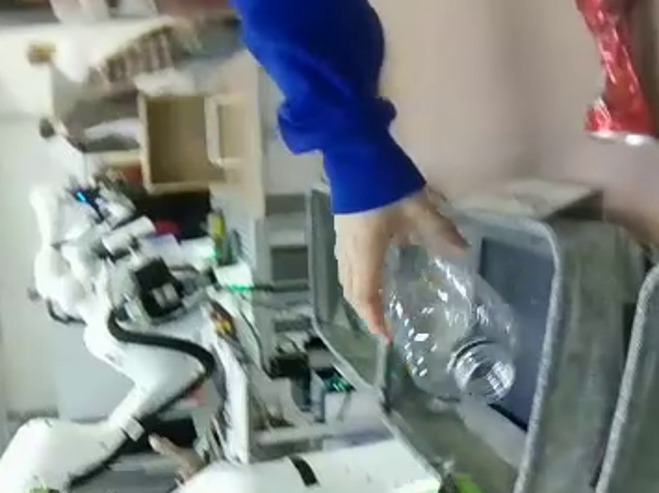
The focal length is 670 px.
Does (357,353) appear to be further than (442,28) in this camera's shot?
Yes

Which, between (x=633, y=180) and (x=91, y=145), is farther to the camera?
(x=91, y=145)

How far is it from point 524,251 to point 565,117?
0.129 metres

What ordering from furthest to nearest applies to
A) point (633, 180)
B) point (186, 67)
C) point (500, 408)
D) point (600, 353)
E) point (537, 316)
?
point (186, 67), point (500, 408), point (537, 316), point (633, 180), point (600, 353)

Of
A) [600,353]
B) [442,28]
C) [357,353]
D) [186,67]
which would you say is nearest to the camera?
[600,353]

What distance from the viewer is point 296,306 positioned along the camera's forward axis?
101.70 inches

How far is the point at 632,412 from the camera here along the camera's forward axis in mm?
357

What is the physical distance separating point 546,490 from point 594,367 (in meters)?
0.088

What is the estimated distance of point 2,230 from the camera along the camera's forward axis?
15.994ft

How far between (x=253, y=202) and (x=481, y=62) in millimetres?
1755

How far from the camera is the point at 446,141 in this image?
28.71 inches

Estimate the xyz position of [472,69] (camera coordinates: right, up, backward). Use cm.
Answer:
(14.7, 17.9, -66.1)

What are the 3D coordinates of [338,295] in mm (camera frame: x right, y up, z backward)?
(15, -74, -1020)

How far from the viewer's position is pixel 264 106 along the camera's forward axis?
2.281 metres

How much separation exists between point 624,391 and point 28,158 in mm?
5262

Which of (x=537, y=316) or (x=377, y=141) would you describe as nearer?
(x=377, y=141)

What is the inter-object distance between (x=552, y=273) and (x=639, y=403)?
209 millimetres

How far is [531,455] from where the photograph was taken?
411 millimetres

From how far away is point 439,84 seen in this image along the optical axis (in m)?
0.732

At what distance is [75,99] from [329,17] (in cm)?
489.4

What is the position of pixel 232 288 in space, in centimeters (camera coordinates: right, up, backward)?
(-34.5, -14.9, -240.6)

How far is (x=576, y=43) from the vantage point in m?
0.498

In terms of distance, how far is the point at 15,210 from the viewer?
4.899 metres
